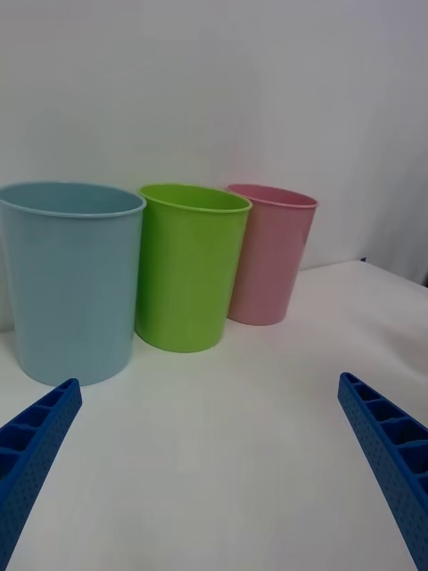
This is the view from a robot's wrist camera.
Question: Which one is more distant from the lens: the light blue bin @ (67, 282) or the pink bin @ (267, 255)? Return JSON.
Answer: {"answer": "pink bin"}

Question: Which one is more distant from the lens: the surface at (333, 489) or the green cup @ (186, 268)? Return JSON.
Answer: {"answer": "green cup @ (186, 268)"}

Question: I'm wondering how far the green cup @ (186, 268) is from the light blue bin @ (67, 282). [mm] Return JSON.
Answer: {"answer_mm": 157}

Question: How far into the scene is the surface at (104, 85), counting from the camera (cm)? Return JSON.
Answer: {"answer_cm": 46.7}

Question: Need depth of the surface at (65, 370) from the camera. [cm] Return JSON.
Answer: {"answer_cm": 42.2}

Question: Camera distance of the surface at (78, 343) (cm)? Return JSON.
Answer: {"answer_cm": 41.3}

